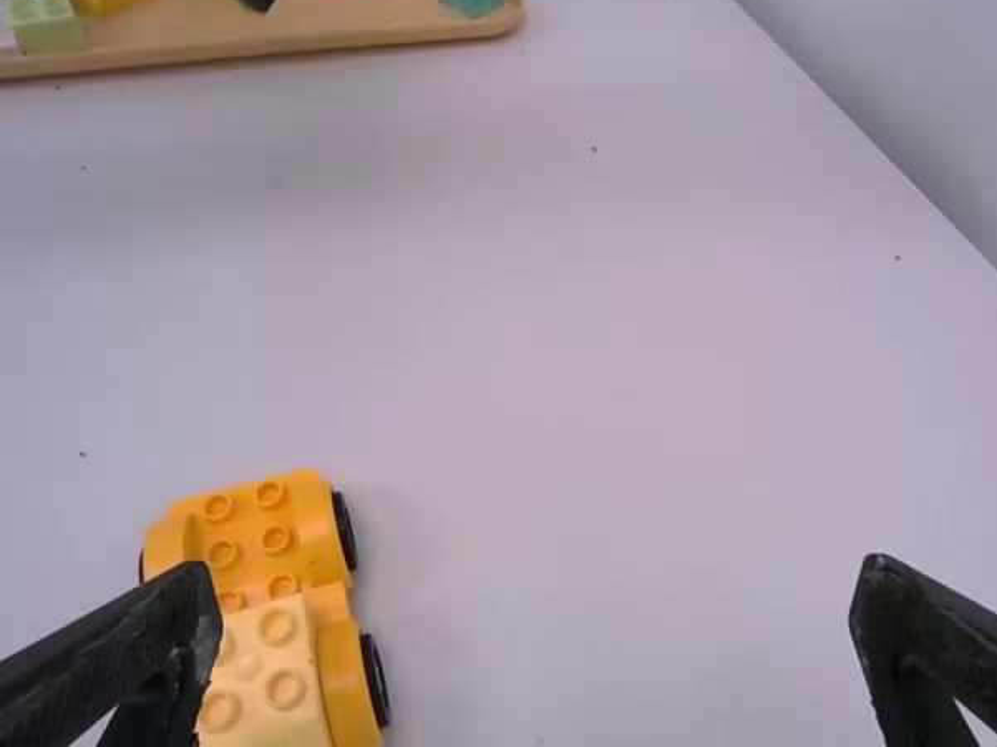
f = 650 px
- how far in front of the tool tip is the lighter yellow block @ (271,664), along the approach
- 4.5 cm
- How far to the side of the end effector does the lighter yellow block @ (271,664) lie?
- 6.9 cm to the left
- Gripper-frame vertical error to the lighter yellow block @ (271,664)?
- 7.2 cm down
